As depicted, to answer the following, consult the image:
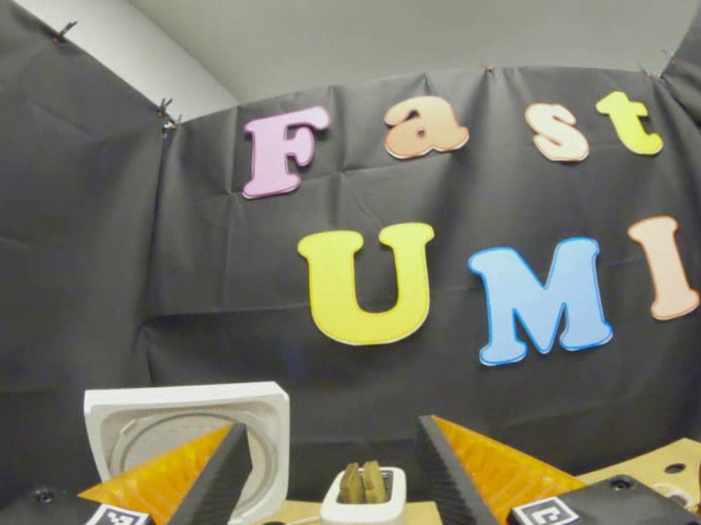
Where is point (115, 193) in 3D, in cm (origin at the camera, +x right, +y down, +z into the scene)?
(-77.5, -26.6, 101.6)

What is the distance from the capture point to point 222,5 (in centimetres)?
179.0

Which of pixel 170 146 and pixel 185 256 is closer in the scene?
pixel 185 256

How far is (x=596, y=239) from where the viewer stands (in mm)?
783

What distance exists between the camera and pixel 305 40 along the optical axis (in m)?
2.180

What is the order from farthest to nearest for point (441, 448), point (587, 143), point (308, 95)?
1. point (308, 95)
2. point (587, 143)
3. point (441, 448)

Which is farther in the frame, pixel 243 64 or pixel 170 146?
pixel 243 64

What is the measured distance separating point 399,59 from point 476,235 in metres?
2.114

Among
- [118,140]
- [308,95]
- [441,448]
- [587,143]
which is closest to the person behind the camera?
[441,448]

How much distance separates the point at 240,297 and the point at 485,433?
0.776 meters

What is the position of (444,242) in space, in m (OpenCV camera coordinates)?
(0.244, -0.059, 0.924)

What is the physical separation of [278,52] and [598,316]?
273.6cm

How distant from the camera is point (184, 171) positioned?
4.047ft

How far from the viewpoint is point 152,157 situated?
4.016 ft

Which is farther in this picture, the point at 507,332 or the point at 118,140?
the point at 118,140

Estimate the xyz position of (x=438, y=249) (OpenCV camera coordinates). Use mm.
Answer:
(228, -38, 923)

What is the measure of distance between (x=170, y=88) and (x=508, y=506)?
275.2 cm

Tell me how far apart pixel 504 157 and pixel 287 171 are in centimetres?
66.3

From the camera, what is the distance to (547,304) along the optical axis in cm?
79.1

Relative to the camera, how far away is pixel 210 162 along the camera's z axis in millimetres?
1216

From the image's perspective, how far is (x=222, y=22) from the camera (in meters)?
1.959

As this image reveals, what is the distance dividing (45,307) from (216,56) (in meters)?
2.588

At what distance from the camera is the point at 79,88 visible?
2.684 feet
